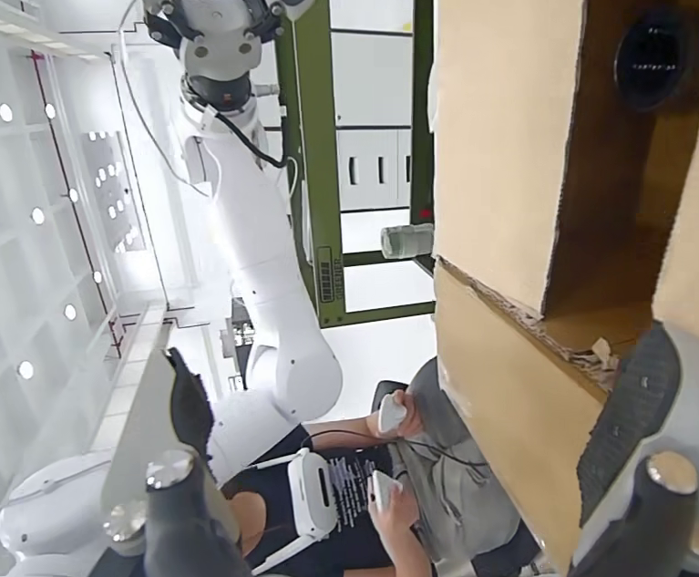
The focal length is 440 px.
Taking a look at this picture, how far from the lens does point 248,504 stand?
84.3 centimetres

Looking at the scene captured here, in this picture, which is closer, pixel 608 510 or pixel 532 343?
pixel 608 510

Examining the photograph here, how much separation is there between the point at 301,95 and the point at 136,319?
6.994 metres

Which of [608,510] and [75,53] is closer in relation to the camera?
[608,510]

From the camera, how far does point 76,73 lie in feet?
20.769

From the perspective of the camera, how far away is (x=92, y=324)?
6777mm

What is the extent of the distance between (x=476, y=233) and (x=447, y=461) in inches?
25.59

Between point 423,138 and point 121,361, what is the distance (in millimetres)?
6760

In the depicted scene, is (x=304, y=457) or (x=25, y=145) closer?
(x=304, y=457)

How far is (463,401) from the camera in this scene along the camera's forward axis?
0.324 meters

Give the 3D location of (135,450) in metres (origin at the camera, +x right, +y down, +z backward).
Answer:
(-0.044, 0.033, -0.092)

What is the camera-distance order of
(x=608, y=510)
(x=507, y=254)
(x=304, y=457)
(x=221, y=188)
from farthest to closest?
(x=304, y=457)
(x=221, y=188)
(x=507, y=254)
(x=608, y=510)

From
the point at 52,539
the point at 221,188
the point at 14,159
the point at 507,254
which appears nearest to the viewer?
the point at 507,254

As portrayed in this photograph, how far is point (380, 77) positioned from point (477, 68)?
171.5cm

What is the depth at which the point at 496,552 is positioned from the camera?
0.791 m

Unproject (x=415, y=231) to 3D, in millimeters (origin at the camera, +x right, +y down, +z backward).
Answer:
(152, -140, -1088)

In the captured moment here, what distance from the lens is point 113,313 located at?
6907mm

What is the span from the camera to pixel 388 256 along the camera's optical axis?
1088 mm

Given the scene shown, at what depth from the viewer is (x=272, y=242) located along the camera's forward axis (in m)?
0.539

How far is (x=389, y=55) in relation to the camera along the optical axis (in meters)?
1.752

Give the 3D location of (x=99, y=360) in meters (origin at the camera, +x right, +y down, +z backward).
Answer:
(-3.556, 1.042, -6.526)

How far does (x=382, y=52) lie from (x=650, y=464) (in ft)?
6.321

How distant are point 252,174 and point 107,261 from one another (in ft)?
23.807
